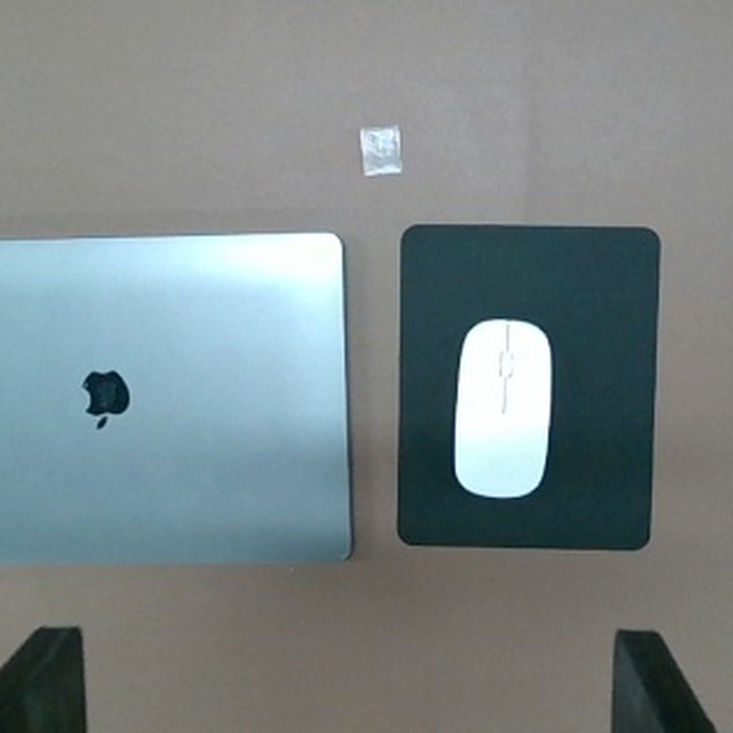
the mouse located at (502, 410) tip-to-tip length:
11.5 cm
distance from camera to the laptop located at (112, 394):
57.8 cm
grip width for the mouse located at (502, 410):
5.9 cm
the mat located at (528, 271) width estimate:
16.2 cm
